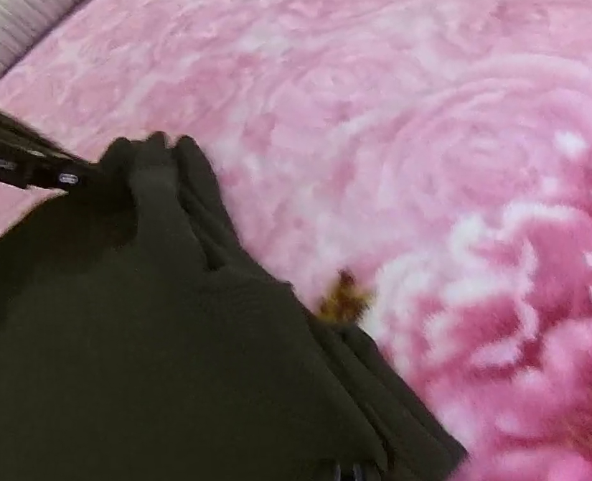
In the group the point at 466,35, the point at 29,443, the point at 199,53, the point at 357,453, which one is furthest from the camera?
the point at 199,53

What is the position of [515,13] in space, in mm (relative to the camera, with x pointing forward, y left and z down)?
(308, -138, -156)

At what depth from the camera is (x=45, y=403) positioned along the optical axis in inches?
8.62

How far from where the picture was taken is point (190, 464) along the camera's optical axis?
17.3 cm

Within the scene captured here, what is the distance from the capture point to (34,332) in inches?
10.89

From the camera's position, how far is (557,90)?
0.841 ft

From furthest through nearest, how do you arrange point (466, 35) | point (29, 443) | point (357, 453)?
1. point (466, 35)
2. point (29, 443)
3. point (357, 453)

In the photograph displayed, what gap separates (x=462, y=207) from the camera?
0.224 metres

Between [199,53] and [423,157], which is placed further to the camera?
[199,53]

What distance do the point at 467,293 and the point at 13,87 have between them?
67.4cm

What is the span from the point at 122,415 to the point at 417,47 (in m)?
0.273

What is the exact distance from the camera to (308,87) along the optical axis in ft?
1.090

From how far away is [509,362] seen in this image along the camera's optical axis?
6.95 inches

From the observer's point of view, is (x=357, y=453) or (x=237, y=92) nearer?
(x=357, y=453)

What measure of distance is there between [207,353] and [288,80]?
0.708ft

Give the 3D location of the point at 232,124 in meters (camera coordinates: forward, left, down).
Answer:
(0.336, 0.041, -0.075)

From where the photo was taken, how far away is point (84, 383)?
0.217 metres

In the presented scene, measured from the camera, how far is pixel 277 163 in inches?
11.40

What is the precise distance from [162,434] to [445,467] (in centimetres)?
10.4

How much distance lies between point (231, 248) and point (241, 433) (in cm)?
10.0

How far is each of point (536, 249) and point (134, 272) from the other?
192 mm

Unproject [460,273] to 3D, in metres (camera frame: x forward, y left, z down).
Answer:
(0.204, -0.065, 0.012)

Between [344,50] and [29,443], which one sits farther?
[344,50]
